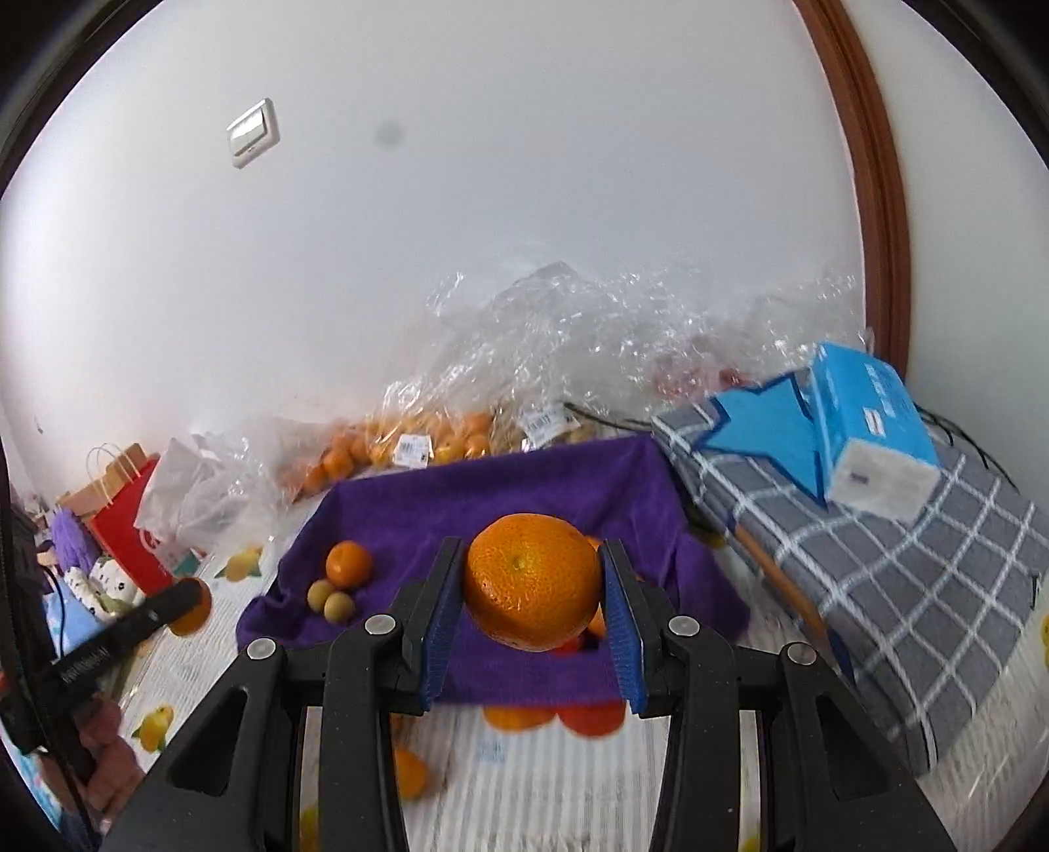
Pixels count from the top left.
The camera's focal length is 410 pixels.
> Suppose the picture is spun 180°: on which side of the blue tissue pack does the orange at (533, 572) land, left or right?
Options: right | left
right
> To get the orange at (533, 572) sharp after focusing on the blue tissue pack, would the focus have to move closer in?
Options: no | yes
yes
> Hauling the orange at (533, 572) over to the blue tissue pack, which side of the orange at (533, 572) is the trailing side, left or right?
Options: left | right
left
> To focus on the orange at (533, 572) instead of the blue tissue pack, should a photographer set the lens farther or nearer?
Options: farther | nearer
nearer
